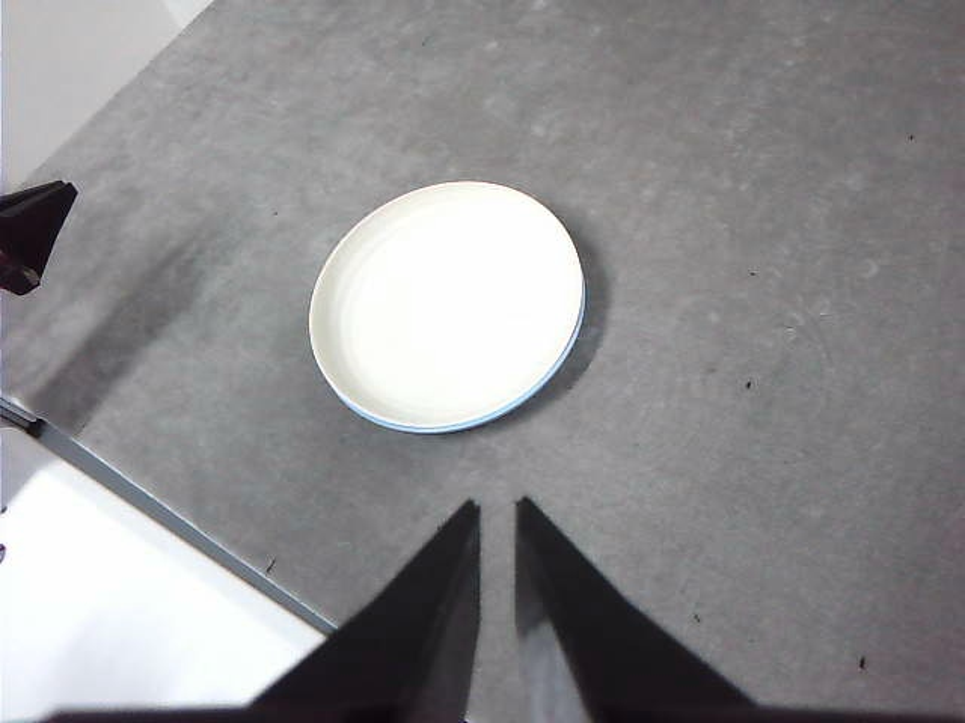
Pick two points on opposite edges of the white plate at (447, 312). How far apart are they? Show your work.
Real size ≈ 19.8 cm
Opposite edges: (321, 370), (572, 245)
Size in pixels = √((572 − 321)² + (370 − 245)²) = 280 px
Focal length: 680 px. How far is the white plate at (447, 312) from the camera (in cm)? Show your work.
Distance = focal length × real size ÷ size in pixels = 680 × 19.8 ÷ 280 = 48.1 cm
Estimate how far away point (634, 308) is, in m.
0.48
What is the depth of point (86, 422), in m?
0.54
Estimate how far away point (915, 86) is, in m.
0.53
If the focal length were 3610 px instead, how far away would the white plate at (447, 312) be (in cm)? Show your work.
Distance = focal length × real size ÷ size in pixels = 3610 × 19.8 ÷ 280 = 255.3 cm
